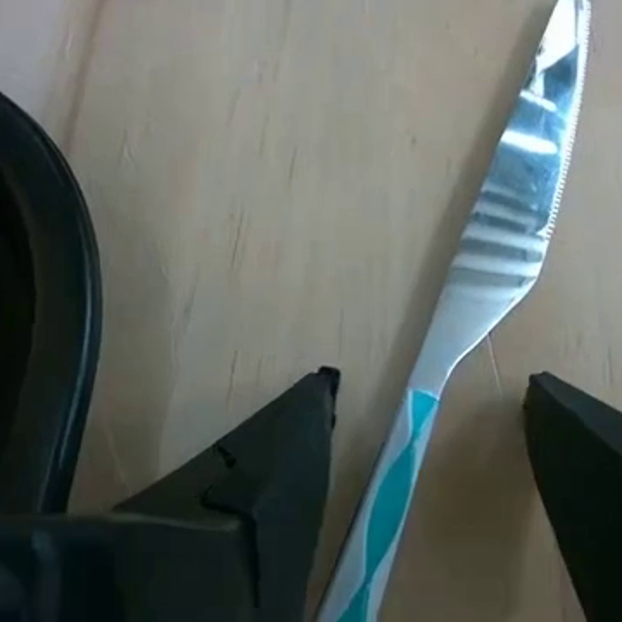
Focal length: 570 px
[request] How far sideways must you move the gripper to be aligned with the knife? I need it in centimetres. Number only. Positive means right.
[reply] 1.2
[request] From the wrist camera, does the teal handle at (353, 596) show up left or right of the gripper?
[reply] left
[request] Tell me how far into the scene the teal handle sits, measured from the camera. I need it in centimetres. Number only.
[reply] 8.8
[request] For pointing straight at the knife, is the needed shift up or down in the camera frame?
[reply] up
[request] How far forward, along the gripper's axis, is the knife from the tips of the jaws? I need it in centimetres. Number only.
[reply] 0.7
